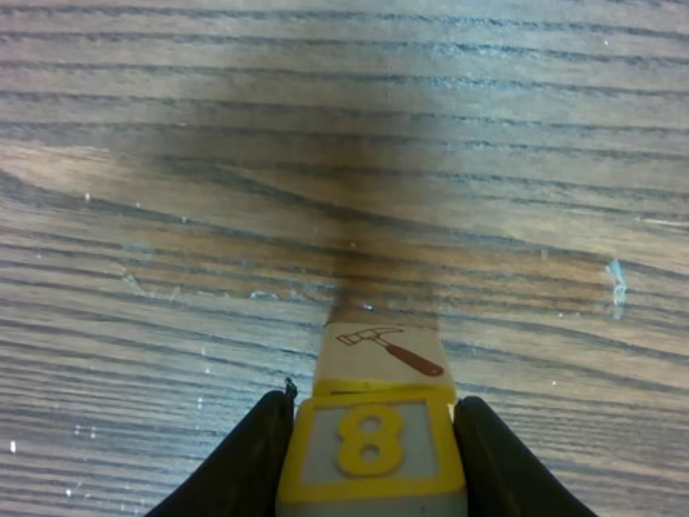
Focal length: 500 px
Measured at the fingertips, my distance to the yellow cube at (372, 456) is 0.018 m.
